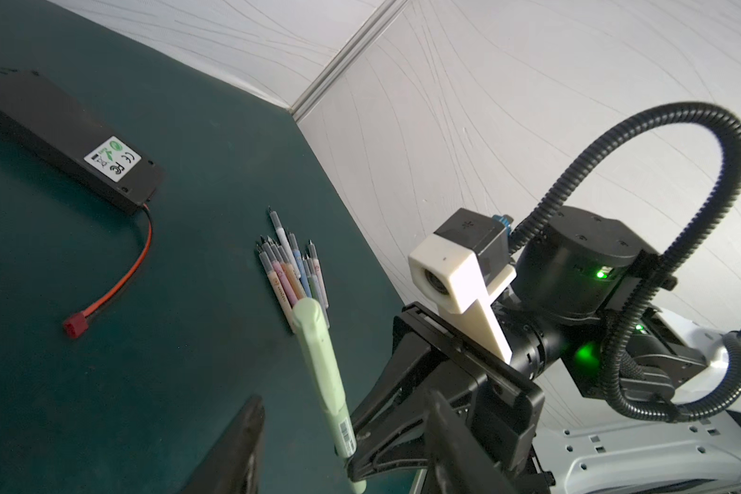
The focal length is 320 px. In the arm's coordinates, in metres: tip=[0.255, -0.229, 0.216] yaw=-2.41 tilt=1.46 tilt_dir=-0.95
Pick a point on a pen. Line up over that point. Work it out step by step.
Pen: at (321, 368)
Spot straight below the gripper: below the picture
Offset right in the picture: about 0.010 m
Offset up in the picture: about 0.029 m
Picture right, in the arm's axes = (cos(yaw), sin(yaw)) = (cos(-2.41), sin(-2.41)) = (-0.744, -0.668)
Picture up, in the arm's axes = (-sin(yaw), cos(yaw)) = (0.668, -0.744)
Move = offset right * picture right + offset up * picture up = 0.010 * (-0.744, -0.668) + 0.029 * (0.668, -0.744) = (0.012, -0.028) m
Goal = tip + move = (0.255, -0.229) + (0.012, -0.028) = (0.267, -0.257) m
Length of the move = sqrt(0.012^2 + (-0.028)^2) = 0.030 m
Lined up before the move (within 0.02 m)? 0.030 >= 0.02, so no
